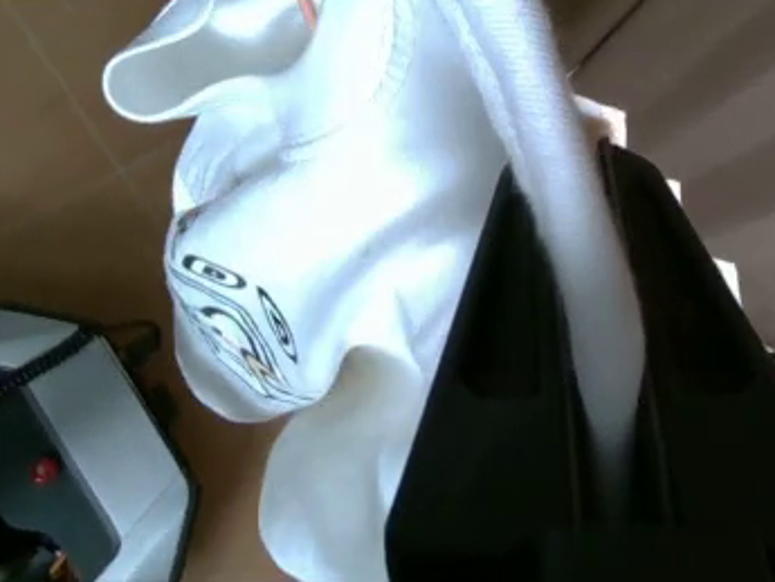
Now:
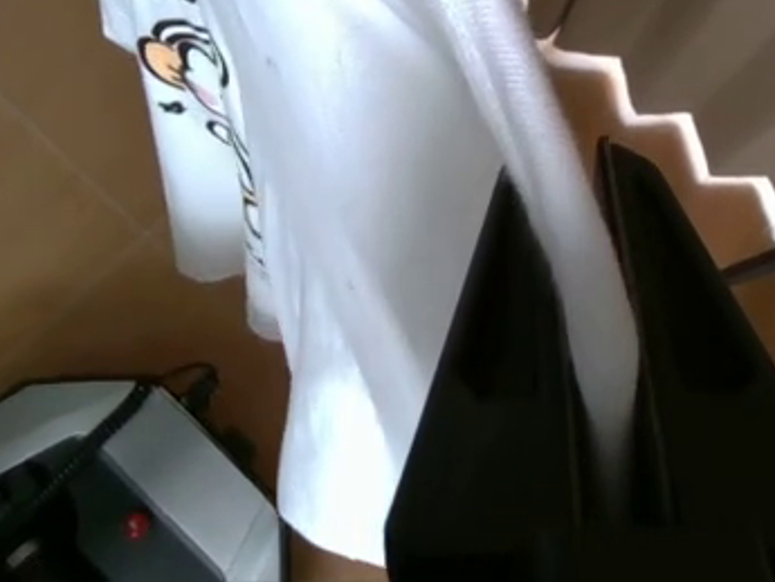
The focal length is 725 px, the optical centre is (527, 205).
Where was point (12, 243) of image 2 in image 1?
out of view
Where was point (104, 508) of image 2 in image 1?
[15, 447]
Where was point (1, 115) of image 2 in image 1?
[2, 17]
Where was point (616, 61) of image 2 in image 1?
[621, 116]
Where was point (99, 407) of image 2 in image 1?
[35, 344]
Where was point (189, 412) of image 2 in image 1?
[124, 367]
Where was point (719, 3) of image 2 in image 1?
[738, 92]
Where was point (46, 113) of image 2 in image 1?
[49, 26]
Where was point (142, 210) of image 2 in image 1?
[123, 147]
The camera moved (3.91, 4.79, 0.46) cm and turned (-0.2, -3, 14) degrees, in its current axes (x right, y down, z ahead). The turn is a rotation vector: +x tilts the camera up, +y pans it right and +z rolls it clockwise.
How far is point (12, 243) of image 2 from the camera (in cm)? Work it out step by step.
Match in image 1: out of view, so can't triangulate
Depth by eye ≈ 110.7 cm
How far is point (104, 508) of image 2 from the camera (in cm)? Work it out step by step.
Match in image 1: (15, 447)
Lens distortion: too large to triangulate
Depth by eye ≈ 90.4 cm
